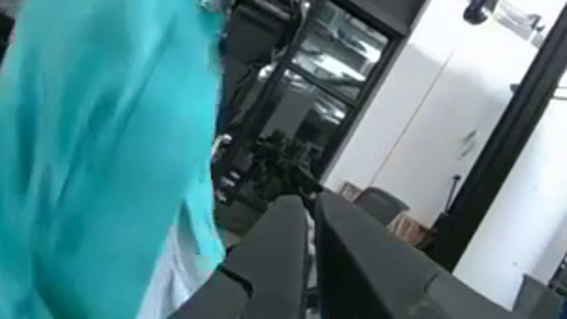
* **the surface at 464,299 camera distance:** 7 cm
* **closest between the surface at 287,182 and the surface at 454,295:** the surface at 454,295
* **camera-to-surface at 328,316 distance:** 9 cm
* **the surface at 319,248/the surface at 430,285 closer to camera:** the surface at 430,285
